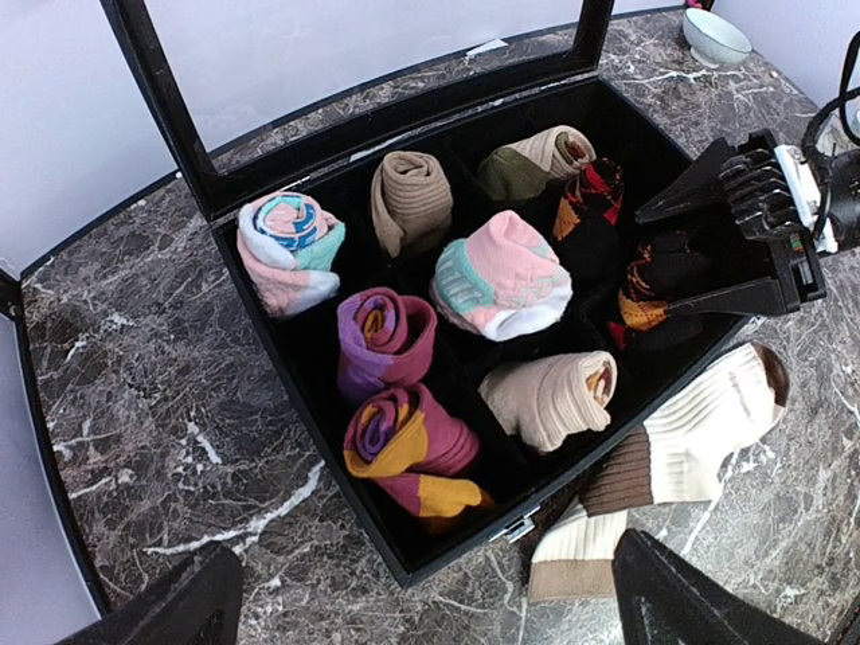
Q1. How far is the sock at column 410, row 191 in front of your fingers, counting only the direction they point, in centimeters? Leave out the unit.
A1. 22.7

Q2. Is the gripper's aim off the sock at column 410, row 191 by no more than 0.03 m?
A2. No

